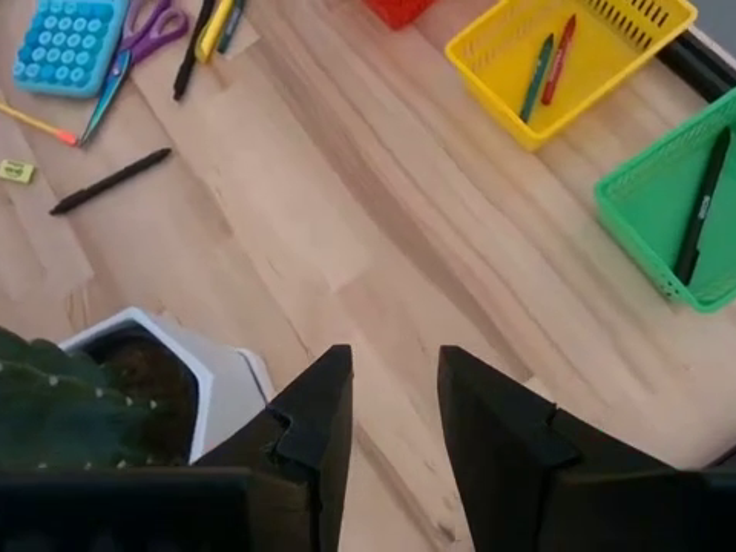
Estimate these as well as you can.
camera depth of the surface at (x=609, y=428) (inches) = 15
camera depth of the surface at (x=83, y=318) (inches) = 19
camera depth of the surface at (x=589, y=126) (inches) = 17
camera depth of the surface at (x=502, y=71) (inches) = 18
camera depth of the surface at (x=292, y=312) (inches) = 17
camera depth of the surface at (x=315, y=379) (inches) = 3
